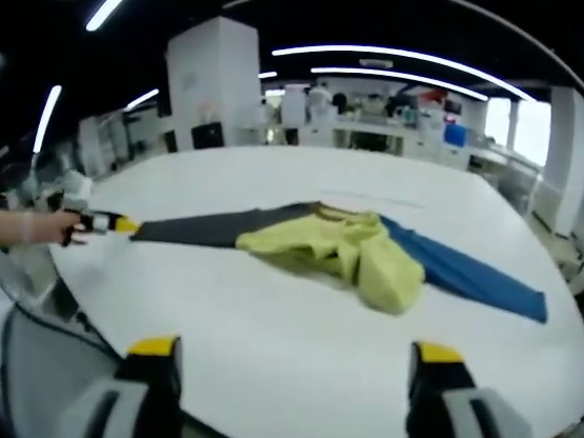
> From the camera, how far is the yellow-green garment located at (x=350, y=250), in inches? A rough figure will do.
12 in
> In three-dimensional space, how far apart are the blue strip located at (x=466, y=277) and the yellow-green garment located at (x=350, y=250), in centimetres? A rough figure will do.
22 cm
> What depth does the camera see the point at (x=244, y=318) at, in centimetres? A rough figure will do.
26 cm
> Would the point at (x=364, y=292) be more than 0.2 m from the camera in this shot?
yes
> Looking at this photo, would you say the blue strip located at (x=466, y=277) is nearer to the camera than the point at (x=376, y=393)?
no
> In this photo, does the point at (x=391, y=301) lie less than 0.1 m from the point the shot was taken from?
no
